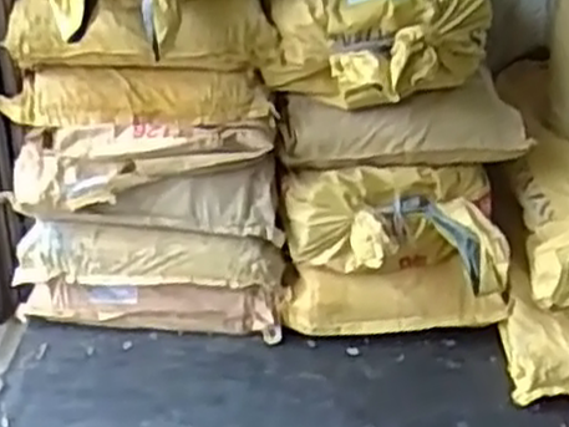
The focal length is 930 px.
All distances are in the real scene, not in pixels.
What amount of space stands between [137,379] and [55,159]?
0.422 meters

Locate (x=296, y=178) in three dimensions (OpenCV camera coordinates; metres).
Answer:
(0.023, -0.062, 1.667)

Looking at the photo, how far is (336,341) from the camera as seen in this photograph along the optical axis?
1780 mm

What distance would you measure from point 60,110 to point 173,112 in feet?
0.642

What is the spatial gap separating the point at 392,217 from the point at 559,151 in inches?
13.76

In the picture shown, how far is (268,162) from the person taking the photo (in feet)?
5.551

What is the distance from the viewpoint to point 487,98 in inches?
63.88

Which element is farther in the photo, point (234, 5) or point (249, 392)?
point (249, 392)

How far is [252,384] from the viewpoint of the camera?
1712 mm

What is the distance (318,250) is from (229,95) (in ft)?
1.080

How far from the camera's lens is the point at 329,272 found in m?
1.731

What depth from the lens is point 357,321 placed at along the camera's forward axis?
1770mm

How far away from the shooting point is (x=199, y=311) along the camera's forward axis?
5.922ft

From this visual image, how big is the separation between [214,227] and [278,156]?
0.173 meters

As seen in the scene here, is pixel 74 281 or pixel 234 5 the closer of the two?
pixel 234 5

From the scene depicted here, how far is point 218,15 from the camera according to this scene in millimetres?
1560

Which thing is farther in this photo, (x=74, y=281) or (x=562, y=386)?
(x=74, y=281)

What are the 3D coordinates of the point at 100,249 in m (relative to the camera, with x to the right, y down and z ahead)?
(-0.330, 0.064, 1.713)

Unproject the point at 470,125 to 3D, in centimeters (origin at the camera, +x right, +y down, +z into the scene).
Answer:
(32.3, -15.4, 160.4)

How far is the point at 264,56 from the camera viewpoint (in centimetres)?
156.0

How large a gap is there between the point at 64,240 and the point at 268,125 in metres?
0.445
